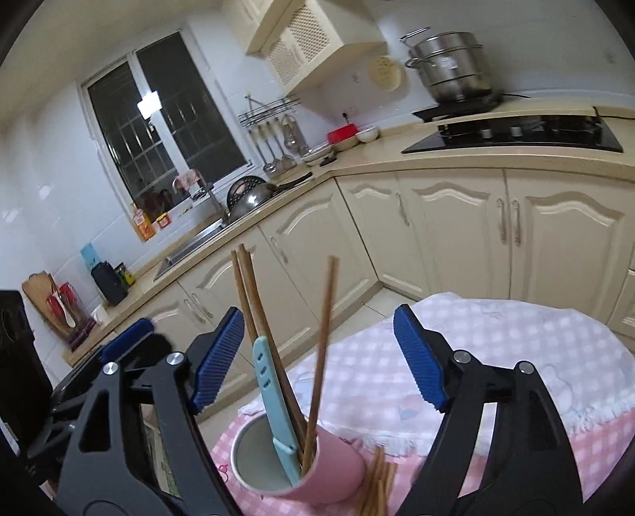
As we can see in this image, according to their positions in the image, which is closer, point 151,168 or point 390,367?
point 390,367

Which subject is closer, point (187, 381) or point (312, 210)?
point (187, 381)

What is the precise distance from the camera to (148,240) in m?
1.26

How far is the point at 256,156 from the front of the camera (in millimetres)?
1504

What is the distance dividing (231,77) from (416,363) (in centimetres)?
179.4

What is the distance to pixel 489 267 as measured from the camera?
0.66m

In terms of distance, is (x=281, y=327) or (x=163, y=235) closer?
(x=281, y=327)

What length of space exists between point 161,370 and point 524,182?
0.68 m

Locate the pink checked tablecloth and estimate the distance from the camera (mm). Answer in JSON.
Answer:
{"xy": [496, 357], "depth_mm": 195}

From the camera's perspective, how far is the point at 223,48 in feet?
3.93

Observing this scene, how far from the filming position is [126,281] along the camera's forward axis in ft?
3.60

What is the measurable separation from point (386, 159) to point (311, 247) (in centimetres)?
53.6

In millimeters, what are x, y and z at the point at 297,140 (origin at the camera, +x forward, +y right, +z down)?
(1584, -152, -718)

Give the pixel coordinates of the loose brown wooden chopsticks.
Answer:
(377, 480)

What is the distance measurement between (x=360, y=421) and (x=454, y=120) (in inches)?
30.86

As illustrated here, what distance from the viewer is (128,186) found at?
1.20 m

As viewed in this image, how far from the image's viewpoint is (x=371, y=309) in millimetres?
1339

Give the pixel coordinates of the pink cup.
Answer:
(317, 472)

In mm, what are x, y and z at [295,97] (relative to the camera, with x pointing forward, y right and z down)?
(1508, -170, -1043)

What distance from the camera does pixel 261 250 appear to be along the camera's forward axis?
1039 mm
